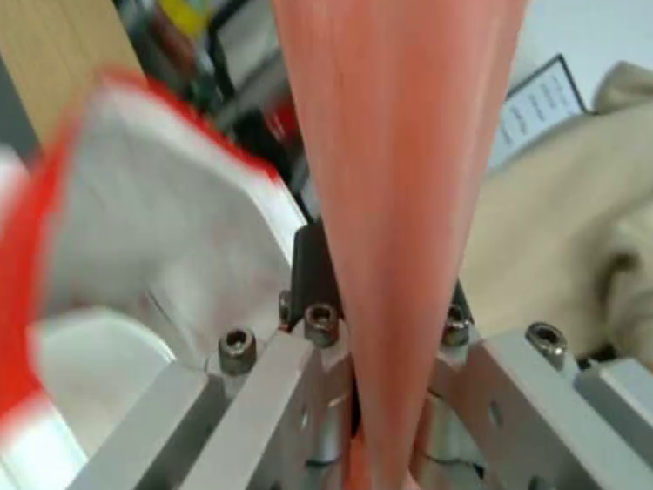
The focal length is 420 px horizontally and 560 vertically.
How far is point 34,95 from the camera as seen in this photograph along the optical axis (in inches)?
19.40

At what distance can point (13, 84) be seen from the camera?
18.67 inches

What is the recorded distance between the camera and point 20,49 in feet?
1.624

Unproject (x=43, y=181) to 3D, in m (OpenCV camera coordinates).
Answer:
(-0.142, -0.024, 0.208)

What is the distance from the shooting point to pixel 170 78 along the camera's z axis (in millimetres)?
1031

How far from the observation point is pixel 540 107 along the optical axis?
2040mm

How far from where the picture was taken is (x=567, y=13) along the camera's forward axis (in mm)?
1981

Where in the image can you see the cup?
[395,124]

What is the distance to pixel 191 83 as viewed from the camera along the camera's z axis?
1.092m

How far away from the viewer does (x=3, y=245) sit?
0.627ft
